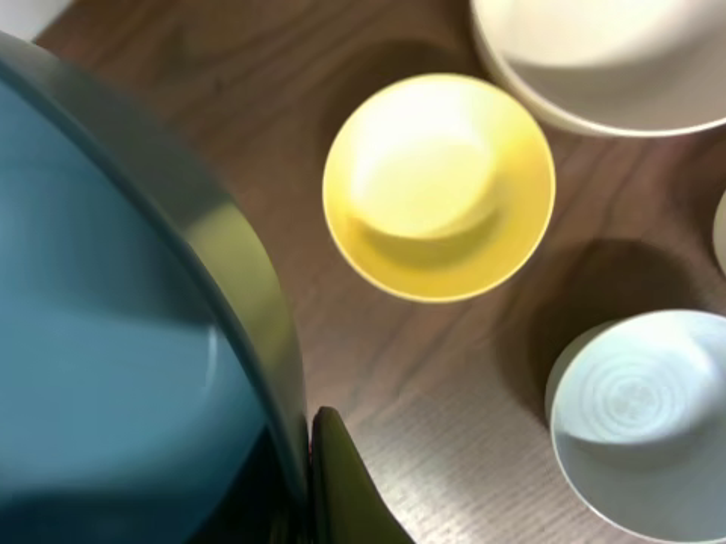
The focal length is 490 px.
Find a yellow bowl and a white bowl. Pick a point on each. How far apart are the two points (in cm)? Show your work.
Yellow bowl: pixel (439, 176), depth ≈ 30.0 cm
White bowl: pixel (667, 401), depth ≈ 28.5 cm
Difference in the image plane ≈ 18.7 cm
Depth difference = 30.0 - 28.5 = 1.5 cm
Straight-line distance = sqrt(difference in the image plane^2 + depth difference^2) = sqrt(18.7^2 + 1.5^2) = 18.8 cm
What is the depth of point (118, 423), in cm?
14.4
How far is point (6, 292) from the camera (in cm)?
13.8
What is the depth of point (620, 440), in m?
0.29
